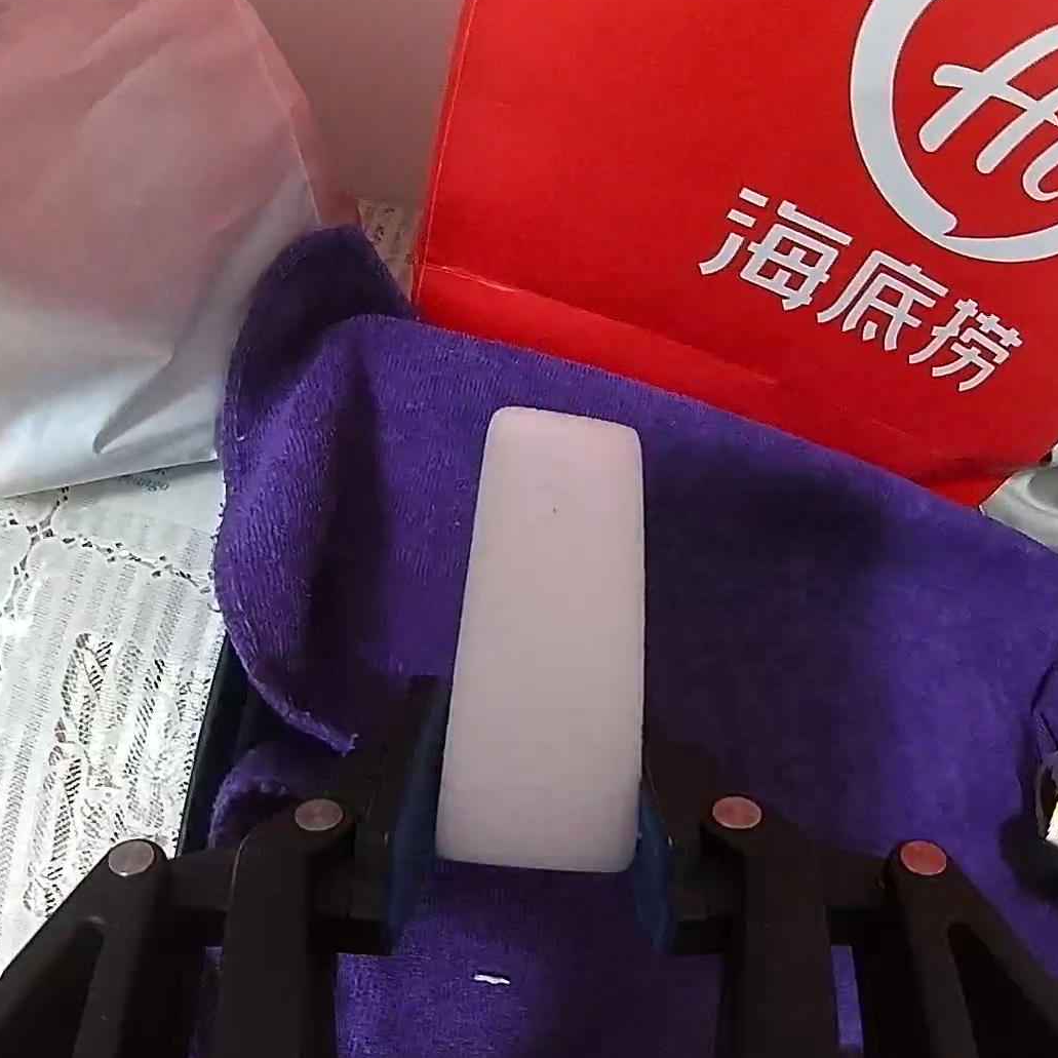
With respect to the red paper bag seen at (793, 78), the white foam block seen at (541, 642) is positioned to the left in the frame.
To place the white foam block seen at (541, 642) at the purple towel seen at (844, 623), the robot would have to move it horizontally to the right in the image.
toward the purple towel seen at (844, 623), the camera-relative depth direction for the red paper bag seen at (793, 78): farther
